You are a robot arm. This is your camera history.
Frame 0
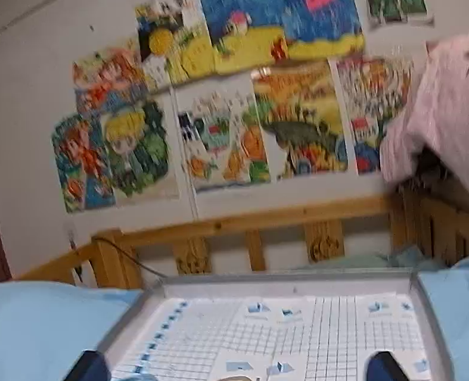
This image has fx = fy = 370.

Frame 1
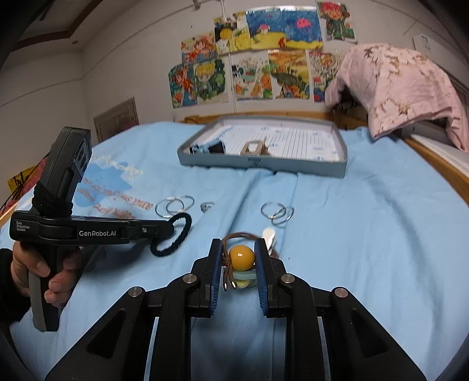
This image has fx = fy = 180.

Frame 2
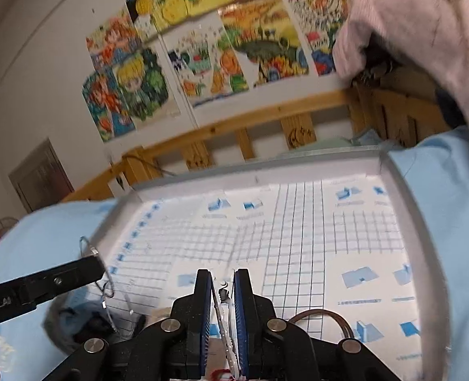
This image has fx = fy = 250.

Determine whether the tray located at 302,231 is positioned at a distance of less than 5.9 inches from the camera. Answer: no
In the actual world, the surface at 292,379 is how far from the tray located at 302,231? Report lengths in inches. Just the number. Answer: 6.9
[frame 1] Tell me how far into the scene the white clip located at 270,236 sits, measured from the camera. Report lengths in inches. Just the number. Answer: 6.2
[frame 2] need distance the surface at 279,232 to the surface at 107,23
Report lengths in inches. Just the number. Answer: 49.1
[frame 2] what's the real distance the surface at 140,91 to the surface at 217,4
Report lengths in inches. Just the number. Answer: 20.6
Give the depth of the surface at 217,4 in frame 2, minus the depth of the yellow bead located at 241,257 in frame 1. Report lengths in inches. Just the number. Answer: 26.8
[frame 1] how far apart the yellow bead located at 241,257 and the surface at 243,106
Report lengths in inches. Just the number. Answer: 49.3
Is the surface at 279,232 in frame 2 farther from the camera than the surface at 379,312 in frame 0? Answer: no
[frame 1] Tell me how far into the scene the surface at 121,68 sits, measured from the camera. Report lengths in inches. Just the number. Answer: 47.2
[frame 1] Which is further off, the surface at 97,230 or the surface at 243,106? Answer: surface at 243,106
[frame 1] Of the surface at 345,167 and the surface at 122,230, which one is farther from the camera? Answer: surface at 345,167
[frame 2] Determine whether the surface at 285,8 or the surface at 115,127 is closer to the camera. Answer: surface at 285,8
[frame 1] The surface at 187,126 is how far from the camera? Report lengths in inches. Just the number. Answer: 20.7
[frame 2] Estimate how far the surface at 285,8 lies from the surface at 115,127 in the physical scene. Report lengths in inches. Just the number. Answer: 37.9
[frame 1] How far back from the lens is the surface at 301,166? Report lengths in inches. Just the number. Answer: 11.2
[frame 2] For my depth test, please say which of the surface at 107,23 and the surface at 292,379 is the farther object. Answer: surface at 107,23
